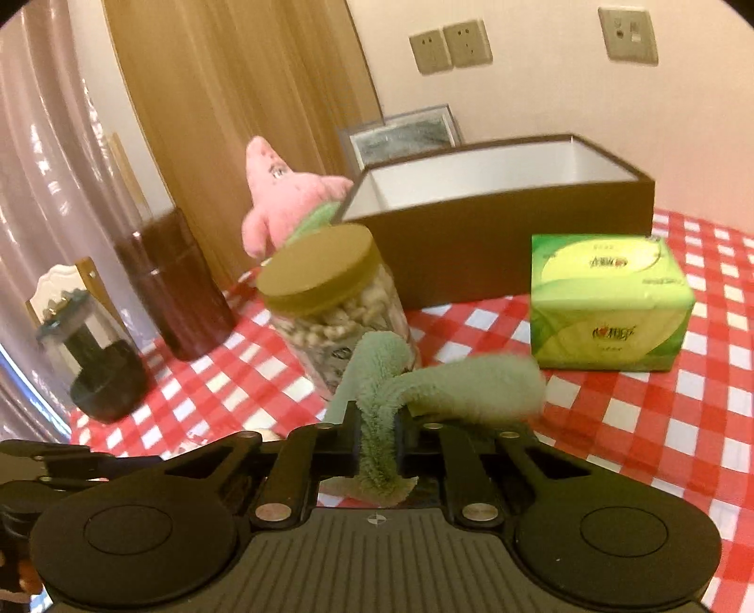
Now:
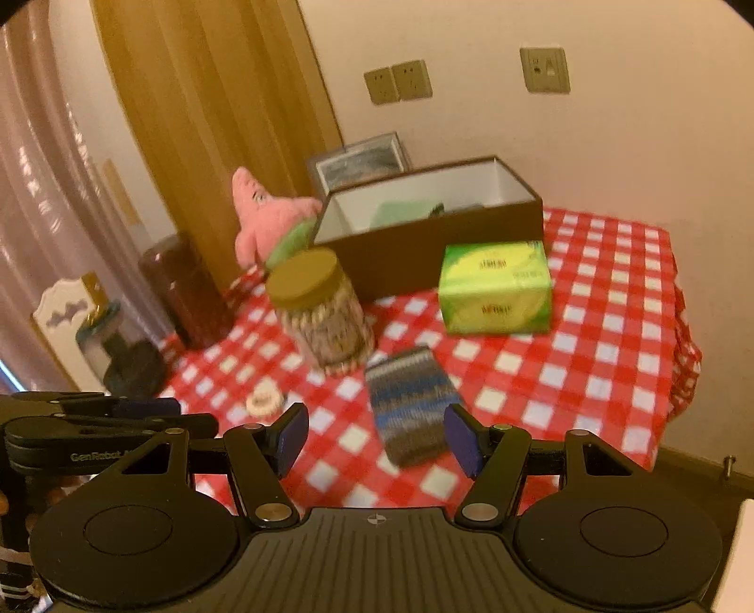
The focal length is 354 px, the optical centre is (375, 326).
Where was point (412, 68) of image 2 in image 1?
[467, 29]
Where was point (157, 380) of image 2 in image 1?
[130, 394]
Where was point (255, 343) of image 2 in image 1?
[254, 357]
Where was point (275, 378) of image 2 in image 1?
[274, 409]
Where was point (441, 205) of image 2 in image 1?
[507, 186]
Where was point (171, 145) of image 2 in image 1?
[173, 106]
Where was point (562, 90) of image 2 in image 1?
[649, 60]
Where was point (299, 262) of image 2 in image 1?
[315, 241]
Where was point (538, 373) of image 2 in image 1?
[662, 432]
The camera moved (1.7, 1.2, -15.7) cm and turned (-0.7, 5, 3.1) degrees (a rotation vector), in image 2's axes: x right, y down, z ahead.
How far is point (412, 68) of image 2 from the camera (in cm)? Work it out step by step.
In image 1: (467, 29)
Lens distortion: too large to triangulate
Estimated depth ~ 61.0 cm
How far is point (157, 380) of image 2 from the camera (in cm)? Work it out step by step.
In image 1: (130, 394)
Lens distortion: too large to triangulate
Estimated depth ~ 51.1 cm
